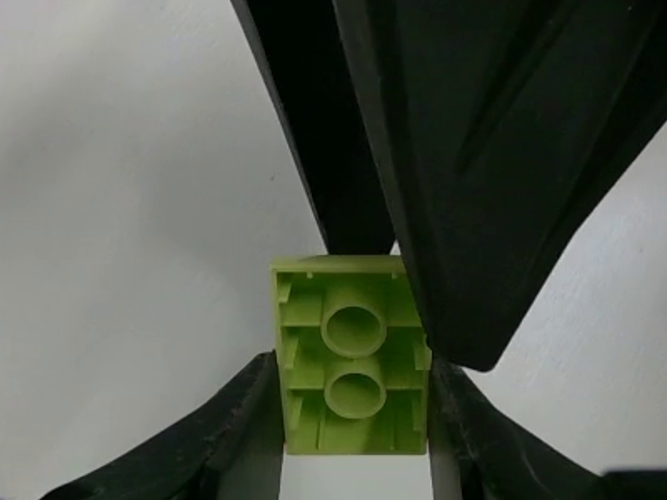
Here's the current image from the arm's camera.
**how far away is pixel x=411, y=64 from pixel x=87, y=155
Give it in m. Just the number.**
0.264

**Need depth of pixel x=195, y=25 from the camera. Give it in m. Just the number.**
0.335

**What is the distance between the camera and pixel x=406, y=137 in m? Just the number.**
0.090

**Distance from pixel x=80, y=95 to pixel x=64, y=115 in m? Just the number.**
0.012

